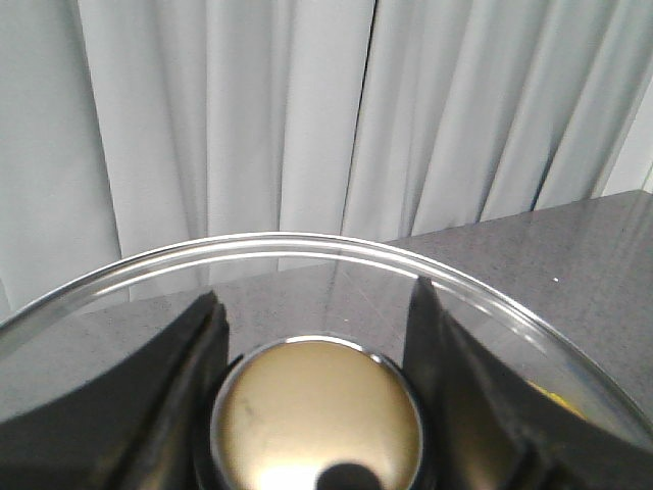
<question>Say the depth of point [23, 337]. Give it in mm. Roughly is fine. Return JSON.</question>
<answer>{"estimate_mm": 156}</answer>
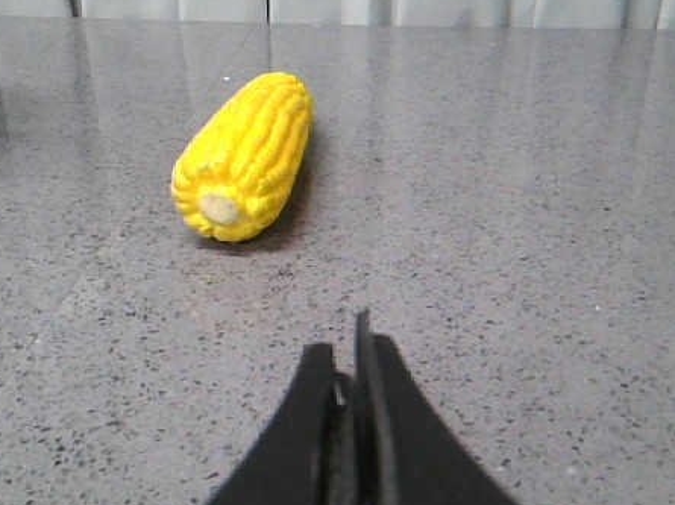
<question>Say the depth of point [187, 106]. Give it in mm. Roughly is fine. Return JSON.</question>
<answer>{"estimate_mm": 507}</answer>
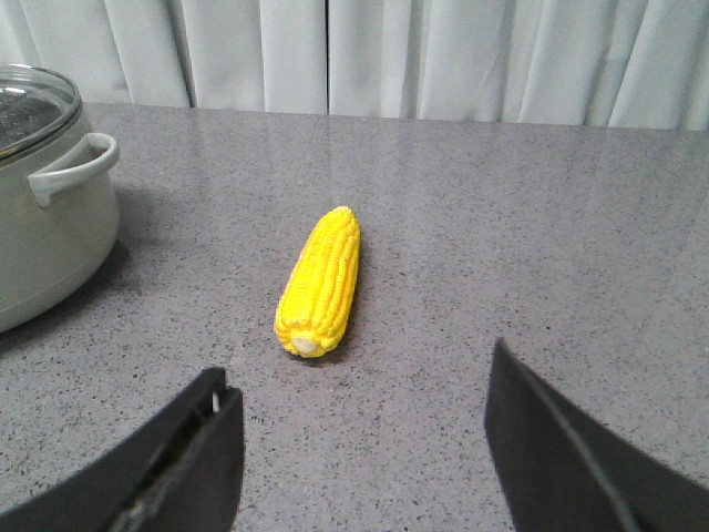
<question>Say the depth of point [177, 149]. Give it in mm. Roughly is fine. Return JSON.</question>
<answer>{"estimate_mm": 677}</answer>
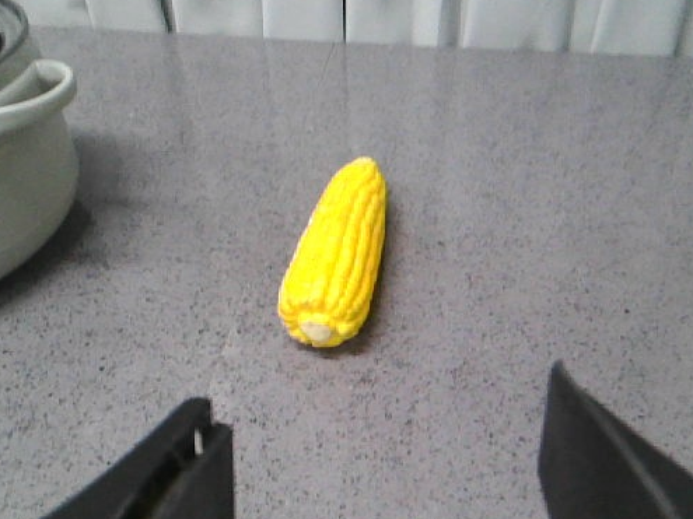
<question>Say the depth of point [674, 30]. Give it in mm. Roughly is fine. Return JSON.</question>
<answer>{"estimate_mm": 713}</answer>
